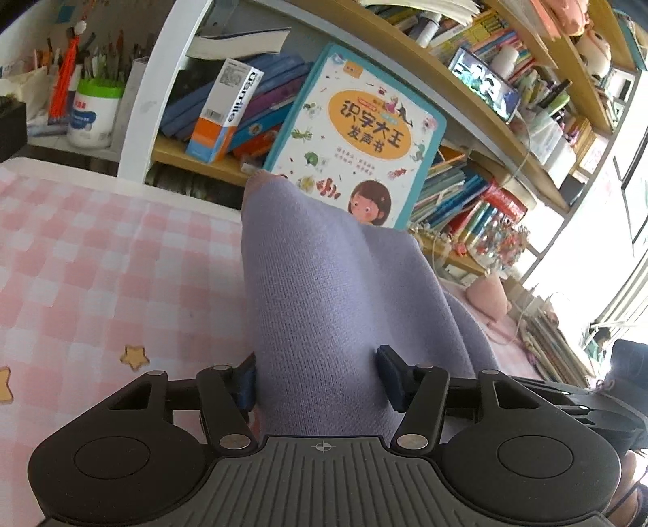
The distance between the lens and the point at (x=216, y=63) is 332 millimeters.
Between the point at (x=420, y=187) and the point at (x=467, y=342), the nearer to the camera turns out to be the point at (x=467, y=342).
From the viewpoint of this photo, the point at (x=291, y=150) is 382 millimeters away.
The distance between the lens and the point at (x=510, y=128) is 448 millimeters.
Comparing the point at (x=440, y=326) with the point at (x=484, y=158), the object at greater depth is the point at (x=484, y=158).
